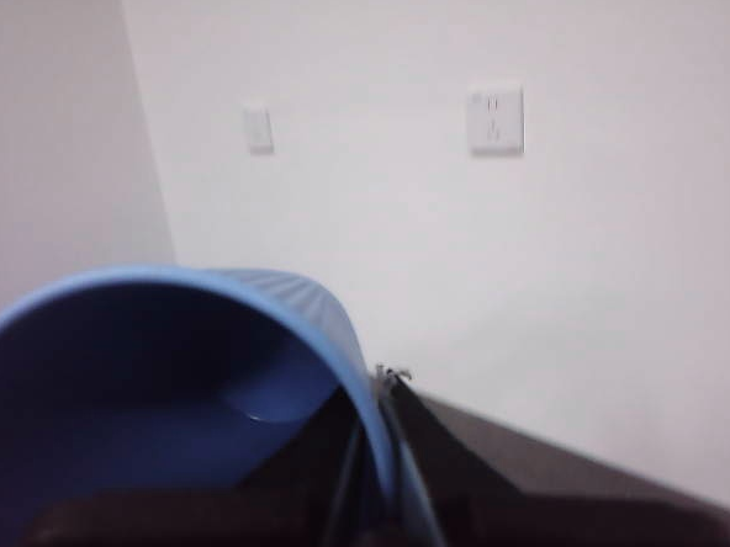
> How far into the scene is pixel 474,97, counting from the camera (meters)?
Close to 0.780 meters.
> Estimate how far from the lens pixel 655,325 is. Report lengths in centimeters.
Maybe 70.7 centimeters.
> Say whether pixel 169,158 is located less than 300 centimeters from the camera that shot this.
Yes
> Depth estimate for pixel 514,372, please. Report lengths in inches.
Close to 34.8 inches.
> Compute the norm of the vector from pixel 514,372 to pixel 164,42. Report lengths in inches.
It comes to 39.4 inches.
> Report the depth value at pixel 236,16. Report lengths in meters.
1.049 meters.
